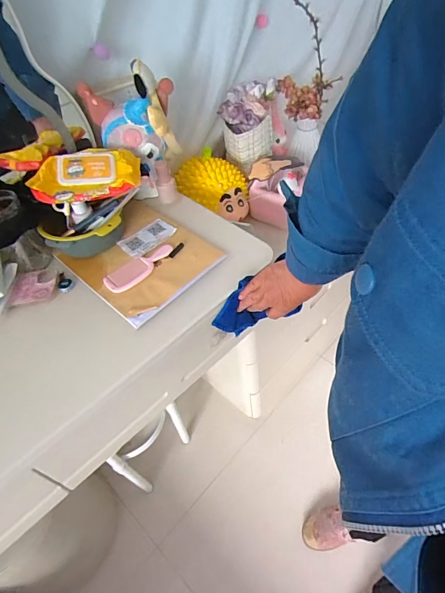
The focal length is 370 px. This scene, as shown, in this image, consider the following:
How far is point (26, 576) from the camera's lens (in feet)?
2.48

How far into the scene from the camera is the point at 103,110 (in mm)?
684

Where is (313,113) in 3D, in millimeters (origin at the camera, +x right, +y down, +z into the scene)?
(225, -455, 917)

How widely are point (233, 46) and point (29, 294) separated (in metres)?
1.25

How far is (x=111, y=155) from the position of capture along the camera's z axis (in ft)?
2.12

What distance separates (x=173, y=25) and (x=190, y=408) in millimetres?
1189

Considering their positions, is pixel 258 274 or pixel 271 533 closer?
pixel 258 274

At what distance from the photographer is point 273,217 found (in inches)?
36.65

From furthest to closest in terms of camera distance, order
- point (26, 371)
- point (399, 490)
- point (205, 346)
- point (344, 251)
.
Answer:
point (205, 346) → point (26, 371) → point (344, 251) → point (399, 490)

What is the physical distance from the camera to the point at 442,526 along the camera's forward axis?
168 mm

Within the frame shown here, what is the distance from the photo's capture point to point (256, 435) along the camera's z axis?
118.0cm

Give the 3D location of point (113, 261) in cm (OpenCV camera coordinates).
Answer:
(-19.6, -6.4, 66.6)

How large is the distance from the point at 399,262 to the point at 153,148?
25.54 inches

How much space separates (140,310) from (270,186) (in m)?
0.49

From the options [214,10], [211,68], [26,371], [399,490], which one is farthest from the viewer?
[211,68]

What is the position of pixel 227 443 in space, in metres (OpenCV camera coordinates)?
(0.017, 0.467, 1.173)

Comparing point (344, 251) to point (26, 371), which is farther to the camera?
point (26, 371)

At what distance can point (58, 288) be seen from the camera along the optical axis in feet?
2.10

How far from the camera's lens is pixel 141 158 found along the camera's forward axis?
2.329 feet

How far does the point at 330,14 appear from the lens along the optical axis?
1199 millimetres

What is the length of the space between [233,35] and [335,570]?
1702 mm

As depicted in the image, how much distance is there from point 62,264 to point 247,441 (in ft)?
2.67

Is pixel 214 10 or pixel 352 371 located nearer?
pixel 352 371
